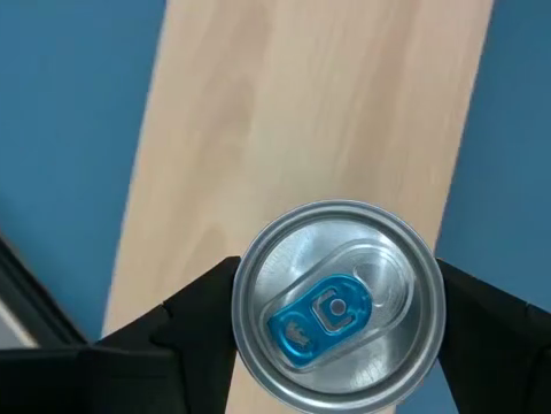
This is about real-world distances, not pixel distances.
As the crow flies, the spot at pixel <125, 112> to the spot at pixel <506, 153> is thirty centimetres.
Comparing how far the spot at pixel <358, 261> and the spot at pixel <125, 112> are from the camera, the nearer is the spot at pixel <358, 261>.
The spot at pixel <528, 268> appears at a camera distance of twenty-four centimetres.
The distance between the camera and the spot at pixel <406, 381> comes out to eight centimetres.
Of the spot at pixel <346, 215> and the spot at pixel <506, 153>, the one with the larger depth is the spot at pixel <506, 153>.
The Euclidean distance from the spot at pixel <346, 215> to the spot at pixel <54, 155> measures thirty-three centimetres.
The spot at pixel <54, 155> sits thirty-four centimetres from the camera.
